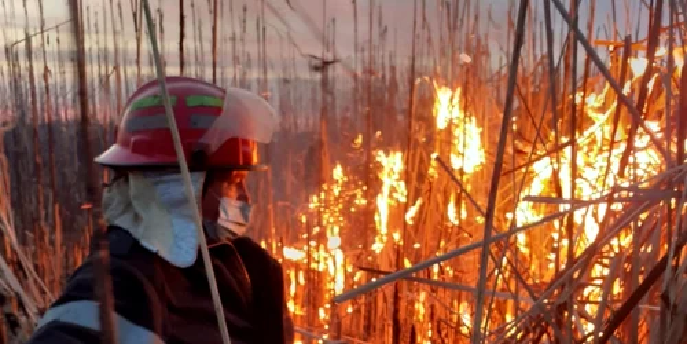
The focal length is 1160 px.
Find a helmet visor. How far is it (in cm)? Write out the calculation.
Position in the image: (241, 120)
Edges: (199, 141), (272, 108)
Span in the image = √((272 - 199)² + (141 - 108)²) = 80 px
Physical span ≈ 16.3 cm
Depth = focal length × physical span / span in the image = 1160 × 16.3 / 80 = 236.3 cm
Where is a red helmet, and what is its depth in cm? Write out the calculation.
Position in the image: (197, 124)
Edges: (95, 158), (275, 121)
Span in the image = √((275 - 95)² + (158 - 121)²) = 184 px
Physical span ≈ 36.8 cm
Depth = focal length × physical span / span in the image = 1160 × 36.8 / 184 = 232.0 cm
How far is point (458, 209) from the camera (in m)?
3.287
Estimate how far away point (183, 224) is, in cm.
218.8
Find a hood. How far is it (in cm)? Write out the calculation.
Position in the image: (157, 212)
Edges: (117, 180), (197, 246)
Span in the image = √((197 - 117)² + (246 - 180)²) = 104 px
Physical span ≈ 19.7 cm
Depth = focal length × physical span / span in the image = 1160 × 19.7 / 104 = 219.7 cm
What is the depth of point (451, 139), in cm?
338.8
